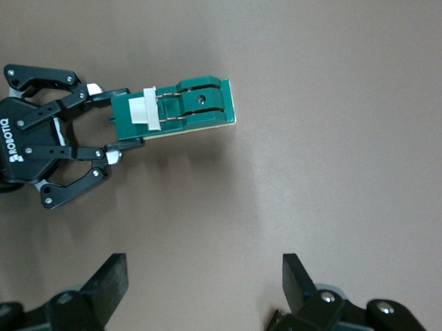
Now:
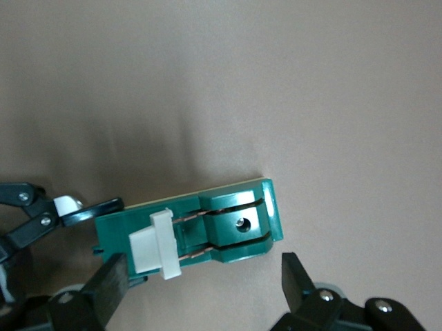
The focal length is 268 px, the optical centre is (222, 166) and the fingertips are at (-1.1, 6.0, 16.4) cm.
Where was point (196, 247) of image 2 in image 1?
[172, 117]
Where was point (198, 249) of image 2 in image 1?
[174, 119]
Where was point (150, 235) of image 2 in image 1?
[141, 100]
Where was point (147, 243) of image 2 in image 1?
[139, 105]
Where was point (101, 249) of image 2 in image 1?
[114, 117]
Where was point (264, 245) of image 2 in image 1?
[215, 114]
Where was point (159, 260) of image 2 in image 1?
[146, 118]
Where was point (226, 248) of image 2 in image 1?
[189, 114]
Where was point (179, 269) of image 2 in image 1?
[159, 125]
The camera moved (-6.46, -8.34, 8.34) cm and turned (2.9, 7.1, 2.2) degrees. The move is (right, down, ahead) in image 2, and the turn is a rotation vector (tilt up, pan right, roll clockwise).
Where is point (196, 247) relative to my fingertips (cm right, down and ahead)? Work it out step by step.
Same point in image 1: (172, 117)
Lens distortion: small
Without the rotation = (172, 117) rotated by (-2.9, -7.1, -2.2) degrees = (136, 132)
Disparity in y = 132 - 247 = -115 px
Pixels from centre = 132 - 166 = -34 px
Depth = (focal length * move down - pixels from centre * move ahead) / disparity = (268 * (-8.34) - (-34) * 8.34) / (-115) = (-2235.12 - (-283.56)) / (-115) = -1951.56 / (-115) = 17.0 cm
Right of the camera = (x - centre x) * depth / focal length = (196 - 222) * 17.0 / 268 = -1.6 cm
Down from the camera = (y - centre y) * depth / focal length = (247 - 166) * 17.0 / 268 = 5.1 cm
Offset = (right, down, depth) - fingertips = (-1.6, 5.1, 17.0) - (-1.1, 6.0, 16.4) = (-0.5, -0.9, 0.6) cm
Between the fingers? maybe
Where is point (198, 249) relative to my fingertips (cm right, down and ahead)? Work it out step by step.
Same point in image 1: (174, 119)
Lens distortion: small
Without the rotation = (174, 119) rotated by (-2.9, -7.1, -2.2) degrees = (138, 134)
Disparity in y = 134 - 249 = -115 px
Pixels from centre = 134 - 166 = -32 px
Depth = (focal length * move down - pixels from centre * move ahead) / disparity = (268 * (-8.34) - (-32) * 8.34) / (-115) = (-2235.12 - (-266.88)) / (-115) = -1968.24 / (-115) = 17.1 cm
Right of the camera = (x - centre x) * depth / focal length = (198 - 222) * 17.1 / 268 = -1.5 cm
Down from the camera = (y - centre y) * depth / focal length = (249 - 166) * 17.1 / 268 = 5.3 cm
Offset = (right, down, depth) - fingertips = (-1.5, 5.3, 17.1) - (-1.1, 6.0, 16.4) = (-0.4, -0.7, 0.7) cm
Between the fingers? maybe
